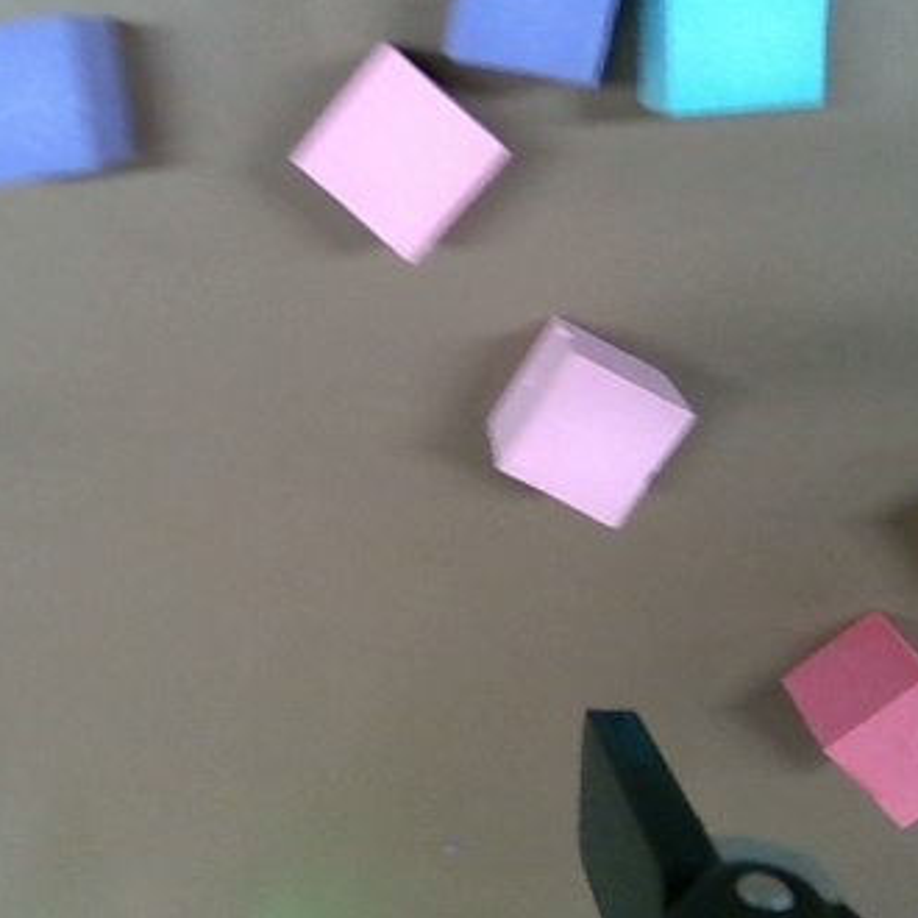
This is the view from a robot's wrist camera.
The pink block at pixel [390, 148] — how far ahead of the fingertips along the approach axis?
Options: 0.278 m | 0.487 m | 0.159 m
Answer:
0.278 m
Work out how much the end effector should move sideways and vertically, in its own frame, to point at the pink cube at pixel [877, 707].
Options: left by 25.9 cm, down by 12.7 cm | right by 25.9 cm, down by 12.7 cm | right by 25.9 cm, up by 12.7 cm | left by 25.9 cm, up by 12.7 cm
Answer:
right by 25.9 cm, down by 12.7 cm
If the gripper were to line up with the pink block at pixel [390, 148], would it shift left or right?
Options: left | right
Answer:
right
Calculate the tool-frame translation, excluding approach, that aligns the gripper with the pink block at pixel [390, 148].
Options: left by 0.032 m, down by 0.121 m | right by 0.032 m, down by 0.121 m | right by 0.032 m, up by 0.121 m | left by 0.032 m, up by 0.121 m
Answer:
right by 0.032 m, up by 0.121 m
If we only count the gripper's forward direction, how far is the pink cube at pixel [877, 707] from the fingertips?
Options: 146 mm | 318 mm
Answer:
318 mm
